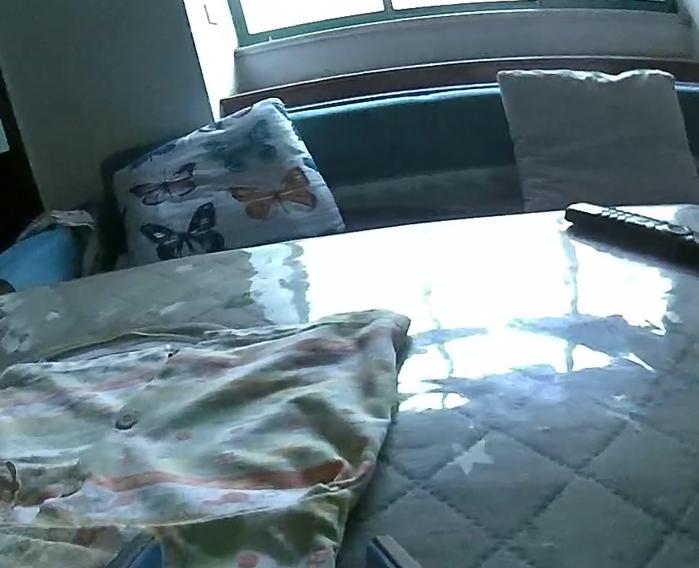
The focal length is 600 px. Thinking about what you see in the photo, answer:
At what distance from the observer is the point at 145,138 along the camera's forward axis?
6.846ft

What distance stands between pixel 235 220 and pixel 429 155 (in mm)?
663

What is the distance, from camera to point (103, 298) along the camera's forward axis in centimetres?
59.3

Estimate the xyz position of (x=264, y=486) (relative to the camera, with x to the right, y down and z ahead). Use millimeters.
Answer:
(-39, 94, 264)

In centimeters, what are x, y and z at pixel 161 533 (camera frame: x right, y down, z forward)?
(-7.8, 10.4, 22.6)

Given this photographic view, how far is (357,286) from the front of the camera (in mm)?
497

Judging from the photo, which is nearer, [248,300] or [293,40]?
[248,300]

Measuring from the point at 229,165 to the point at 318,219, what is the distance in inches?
12.47

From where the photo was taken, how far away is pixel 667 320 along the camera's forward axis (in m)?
0.37

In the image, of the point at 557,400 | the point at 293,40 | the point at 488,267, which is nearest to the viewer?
the point at 557,400

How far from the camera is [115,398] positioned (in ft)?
1.25

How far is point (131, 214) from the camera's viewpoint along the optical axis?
1.74 meters

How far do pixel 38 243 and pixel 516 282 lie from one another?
1.59m

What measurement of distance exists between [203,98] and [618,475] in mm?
2059

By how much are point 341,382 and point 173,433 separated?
102 millimetres

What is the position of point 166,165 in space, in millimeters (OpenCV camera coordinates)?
(-559, -390, 1797)

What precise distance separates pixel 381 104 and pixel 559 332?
1.64 metres

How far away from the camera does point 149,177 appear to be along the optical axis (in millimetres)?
1787

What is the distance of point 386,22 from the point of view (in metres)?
2.48

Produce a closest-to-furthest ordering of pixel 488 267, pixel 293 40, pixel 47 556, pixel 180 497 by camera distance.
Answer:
pixel 47 556
pixel 180 497
pixel 488 267
pixel 293 40

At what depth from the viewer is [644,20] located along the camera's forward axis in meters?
2.36

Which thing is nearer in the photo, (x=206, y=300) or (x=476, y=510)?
(x=476, y=510)

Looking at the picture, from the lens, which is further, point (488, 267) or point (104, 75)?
point (104, 75)
